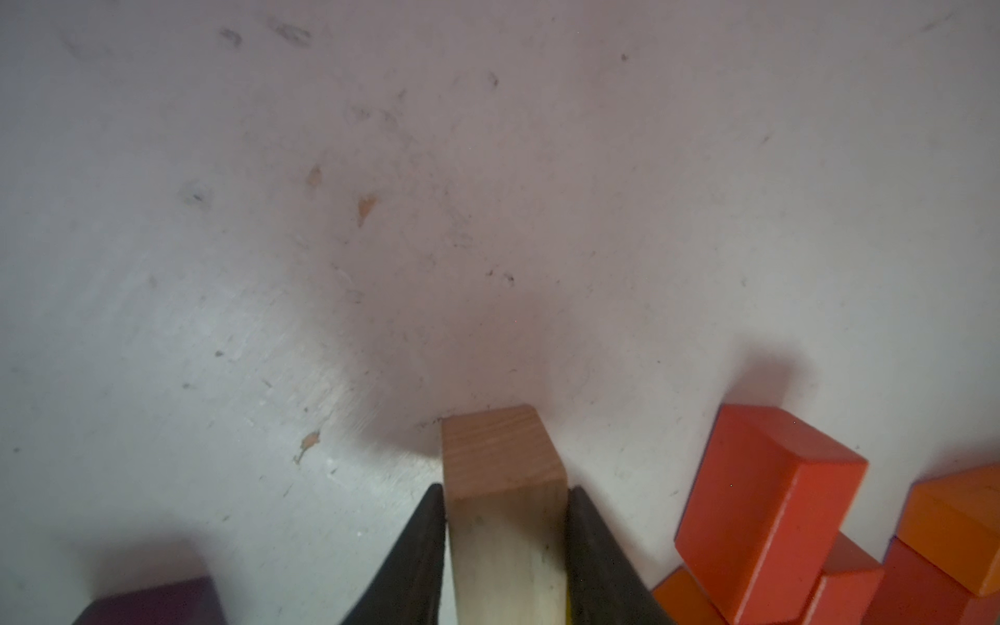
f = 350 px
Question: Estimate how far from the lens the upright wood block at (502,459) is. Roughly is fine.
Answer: 88 millimeters

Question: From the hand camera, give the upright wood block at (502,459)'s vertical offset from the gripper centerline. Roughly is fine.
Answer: 16 millimeters up

